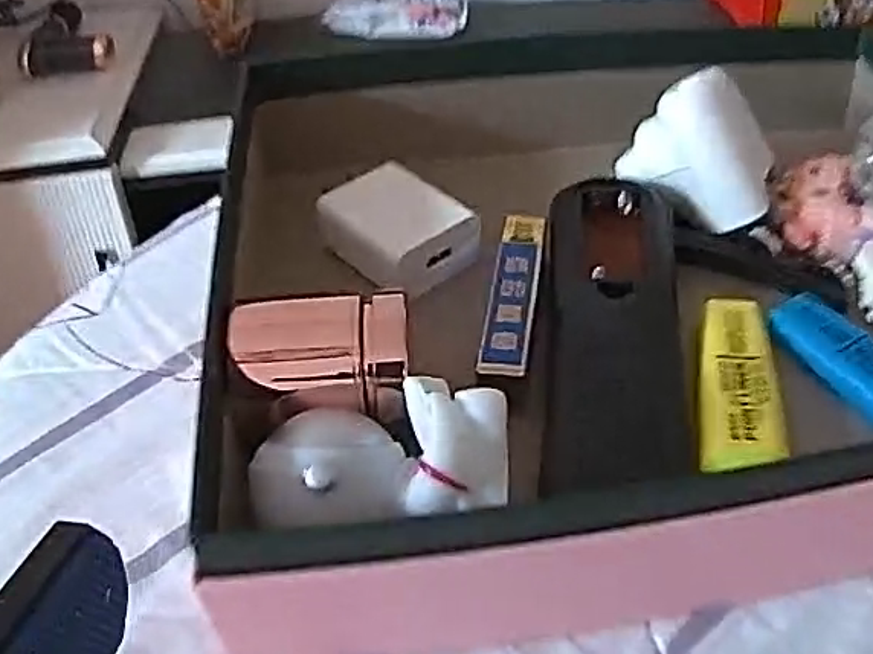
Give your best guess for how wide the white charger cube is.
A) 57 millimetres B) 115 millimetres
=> A) 57 millimetres
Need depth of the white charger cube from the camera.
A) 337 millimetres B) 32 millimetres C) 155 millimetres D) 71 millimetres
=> A) 337 millimetres
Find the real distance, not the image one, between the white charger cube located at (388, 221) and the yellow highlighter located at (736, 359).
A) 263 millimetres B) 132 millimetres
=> B) 132 millimetres
